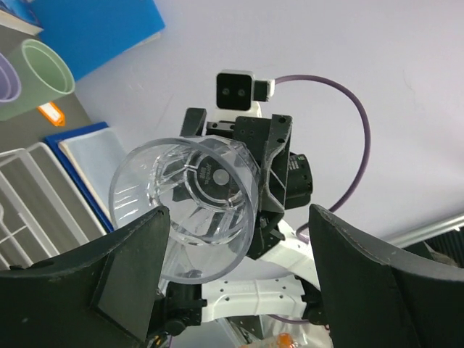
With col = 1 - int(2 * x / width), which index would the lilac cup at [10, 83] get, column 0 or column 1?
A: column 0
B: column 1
B: column 1
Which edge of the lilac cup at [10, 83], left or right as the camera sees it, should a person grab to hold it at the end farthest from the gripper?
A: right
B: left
B: left
